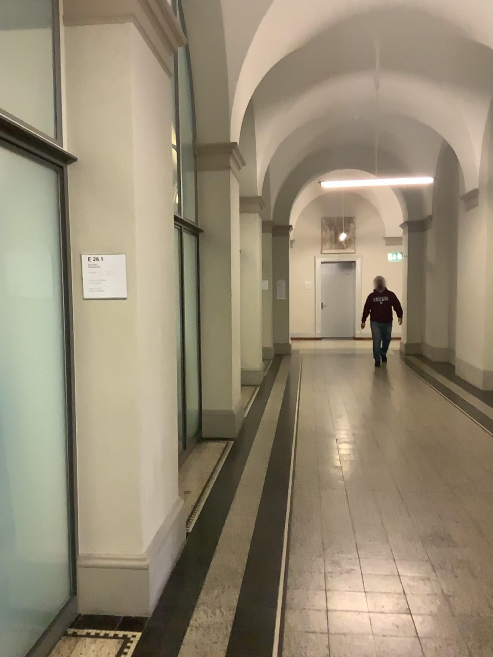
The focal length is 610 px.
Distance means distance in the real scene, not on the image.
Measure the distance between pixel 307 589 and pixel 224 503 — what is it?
4.41 feet

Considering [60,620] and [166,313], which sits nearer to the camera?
[60,620]

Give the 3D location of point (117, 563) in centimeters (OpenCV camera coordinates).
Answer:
(-62, 114, 295)

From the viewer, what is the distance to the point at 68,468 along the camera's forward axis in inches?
117

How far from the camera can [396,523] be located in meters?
4.06

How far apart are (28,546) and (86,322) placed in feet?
3.35

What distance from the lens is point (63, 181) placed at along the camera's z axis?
9.54 feet

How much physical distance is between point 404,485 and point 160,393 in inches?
94.2

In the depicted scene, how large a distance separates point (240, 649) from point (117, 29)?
281 centimetres

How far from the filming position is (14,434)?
2.38 metres

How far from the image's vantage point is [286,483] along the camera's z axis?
4.86m

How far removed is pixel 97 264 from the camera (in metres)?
2.88

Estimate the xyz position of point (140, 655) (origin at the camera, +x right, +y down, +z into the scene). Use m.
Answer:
(-0.46, 1.41, 2.63)

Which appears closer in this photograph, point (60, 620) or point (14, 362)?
point (14, 362)

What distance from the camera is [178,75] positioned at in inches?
138

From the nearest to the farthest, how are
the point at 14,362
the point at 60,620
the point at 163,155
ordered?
the point at 14,362 < the point at 60,620 < the point at 163,155

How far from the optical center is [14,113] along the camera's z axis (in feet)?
9.19

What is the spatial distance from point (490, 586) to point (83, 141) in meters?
3.05

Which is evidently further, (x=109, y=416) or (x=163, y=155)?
(x=163, y=155)

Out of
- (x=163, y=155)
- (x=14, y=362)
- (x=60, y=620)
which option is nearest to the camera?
(x=14, y=362)

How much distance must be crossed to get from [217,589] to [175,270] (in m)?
1.77

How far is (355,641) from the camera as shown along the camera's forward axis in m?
2.72

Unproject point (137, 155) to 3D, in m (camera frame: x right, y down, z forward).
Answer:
(-0.51, -0.81, 2.87)
